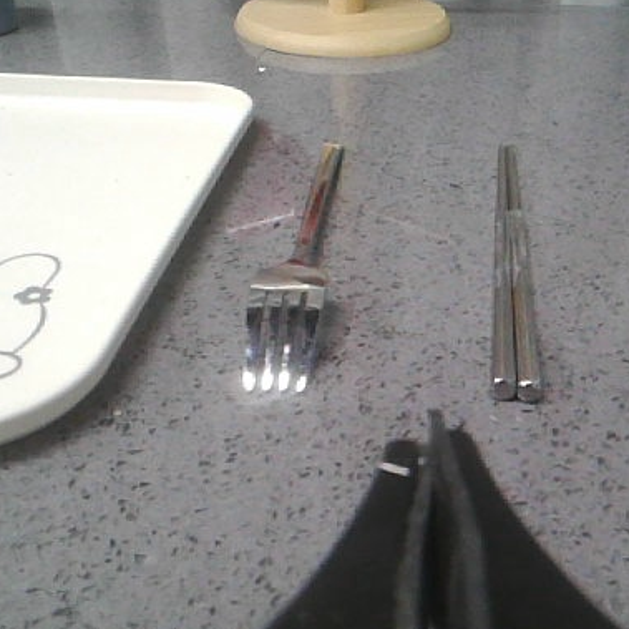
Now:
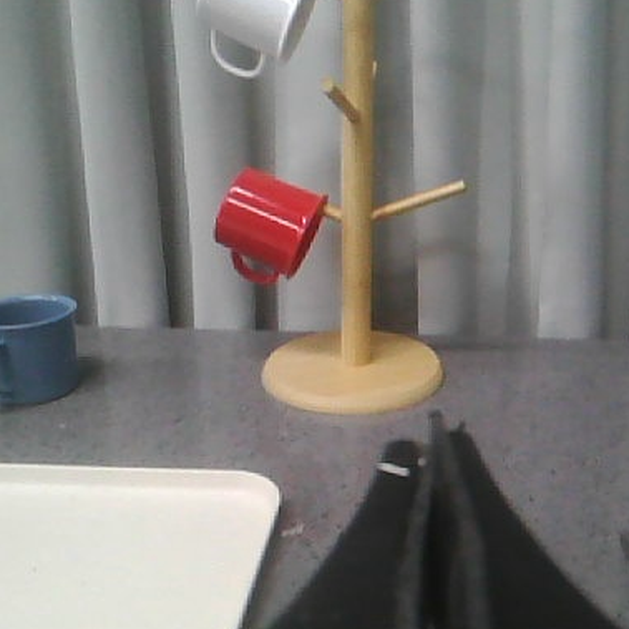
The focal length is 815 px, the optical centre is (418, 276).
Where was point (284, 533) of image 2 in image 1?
[258, 144]
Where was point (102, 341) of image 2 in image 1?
out of view
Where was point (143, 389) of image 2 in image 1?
[95, 32]
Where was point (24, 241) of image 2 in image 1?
out of view
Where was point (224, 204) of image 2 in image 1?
out of view
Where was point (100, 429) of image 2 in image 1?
[41, 60]
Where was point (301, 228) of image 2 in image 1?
out of view
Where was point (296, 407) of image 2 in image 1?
[275, 50]
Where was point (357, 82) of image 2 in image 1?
out of view
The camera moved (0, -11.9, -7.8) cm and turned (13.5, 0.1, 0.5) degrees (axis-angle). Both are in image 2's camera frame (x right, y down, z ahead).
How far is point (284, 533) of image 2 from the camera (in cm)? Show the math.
Match in image 1: (258, 144)
Lens distortion: small
Corrected for the turn = (258, 144) rotated by (-13.5, -0.1, -0.5) degrees = (258, 339)
Disparity in y = 339 - 533 = -194 px
Pixels from centre = 339 - 276 = 63 px
Depth = (focal length * move down - pixels from centre * move ahead) / disparity = (815 * (-11.9) - 63 * (-7.8)) / (-194) = (-9698.5 - (-491.4)) / (-194) = -9207.1 / (-194) = 47.5 cm
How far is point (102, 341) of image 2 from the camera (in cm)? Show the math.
Match in image 1: out of view, so can't triangulate
Estimated depth ≈ 75.0 cm
